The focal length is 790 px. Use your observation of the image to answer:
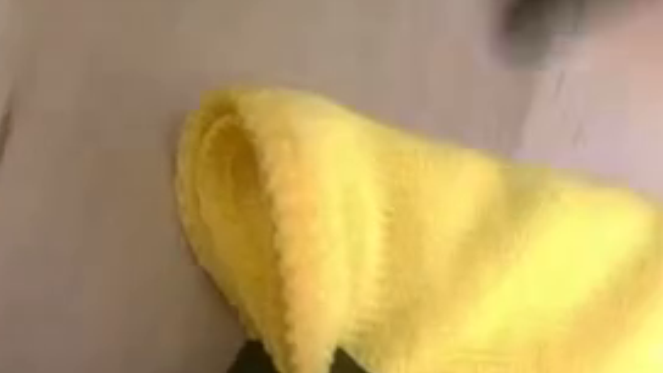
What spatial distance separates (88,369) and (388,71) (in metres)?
0.070

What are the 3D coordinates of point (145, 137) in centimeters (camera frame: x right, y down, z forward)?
(-2.5, -0.6, 10.4)

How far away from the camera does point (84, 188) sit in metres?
0.097

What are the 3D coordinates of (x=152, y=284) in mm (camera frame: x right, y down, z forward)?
(-24, 13, 102)

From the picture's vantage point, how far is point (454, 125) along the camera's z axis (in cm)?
14.3

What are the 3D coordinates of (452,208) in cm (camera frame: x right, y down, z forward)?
(1.9, 0.4, 12.9)

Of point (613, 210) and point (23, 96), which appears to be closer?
point (23, 96)

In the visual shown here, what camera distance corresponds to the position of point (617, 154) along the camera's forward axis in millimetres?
176

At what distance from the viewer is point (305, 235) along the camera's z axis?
0.340ft

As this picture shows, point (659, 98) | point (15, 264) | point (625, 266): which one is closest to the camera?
point (15, 264)

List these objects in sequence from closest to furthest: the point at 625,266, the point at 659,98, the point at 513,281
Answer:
the point at 513,281 → the point at 625,266 → the point at 659,98

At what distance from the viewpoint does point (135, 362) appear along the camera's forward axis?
0.098 m

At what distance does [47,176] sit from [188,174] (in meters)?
0.019

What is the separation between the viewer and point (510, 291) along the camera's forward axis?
133mm

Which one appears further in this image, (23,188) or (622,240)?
(622,240)

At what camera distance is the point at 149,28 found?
0.107 metres

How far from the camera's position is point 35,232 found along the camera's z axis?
0.092 metres

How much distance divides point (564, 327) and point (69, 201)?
8.8cm

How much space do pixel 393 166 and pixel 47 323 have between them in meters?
0.056

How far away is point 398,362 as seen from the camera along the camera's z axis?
114mm

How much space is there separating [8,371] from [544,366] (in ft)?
0.288

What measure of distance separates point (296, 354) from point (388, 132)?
0.142 feet
